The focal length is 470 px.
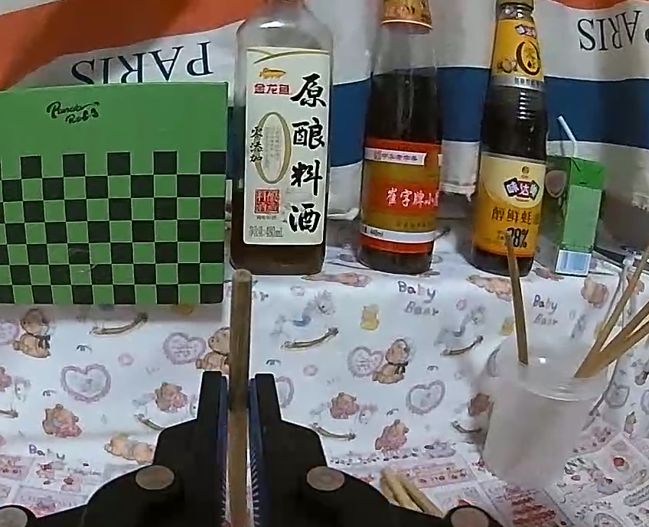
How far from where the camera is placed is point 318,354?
0.338 m

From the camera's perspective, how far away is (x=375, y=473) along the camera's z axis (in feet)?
1.135

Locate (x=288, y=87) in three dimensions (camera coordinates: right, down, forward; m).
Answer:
(-0.022, -0.120, 0.307)

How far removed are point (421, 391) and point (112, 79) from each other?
1.214 feet

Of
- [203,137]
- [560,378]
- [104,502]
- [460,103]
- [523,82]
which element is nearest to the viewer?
[104,502]

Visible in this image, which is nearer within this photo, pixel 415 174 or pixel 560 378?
pixel 560 378

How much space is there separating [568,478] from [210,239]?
1.152 feet

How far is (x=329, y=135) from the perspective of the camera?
33.0cm

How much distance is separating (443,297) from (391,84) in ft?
0.545

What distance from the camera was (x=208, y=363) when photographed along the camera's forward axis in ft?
1.034

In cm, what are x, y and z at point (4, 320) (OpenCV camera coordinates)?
(-21.4, 3.9, 26.2)

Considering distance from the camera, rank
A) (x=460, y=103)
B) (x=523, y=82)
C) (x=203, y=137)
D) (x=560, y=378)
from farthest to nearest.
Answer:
(x=460, y=103), (x=523, y=82), (x=560, y=378), (x=203, y=137)

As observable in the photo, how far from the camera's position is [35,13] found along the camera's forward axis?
0.254 meters

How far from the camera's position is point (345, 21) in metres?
0.334

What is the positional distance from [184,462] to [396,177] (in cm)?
30.0

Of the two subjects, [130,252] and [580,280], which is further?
[580,280]

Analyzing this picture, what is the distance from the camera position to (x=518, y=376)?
0.324 meters

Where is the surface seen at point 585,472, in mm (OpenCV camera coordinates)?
(240, 179, 342)

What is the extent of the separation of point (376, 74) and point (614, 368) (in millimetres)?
392

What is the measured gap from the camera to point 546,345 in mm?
391

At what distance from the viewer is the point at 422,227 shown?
36.3 centimetres

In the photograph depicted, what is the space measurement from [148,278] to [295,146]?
136 mm

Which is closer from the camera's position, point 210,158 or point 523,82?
point 210,158
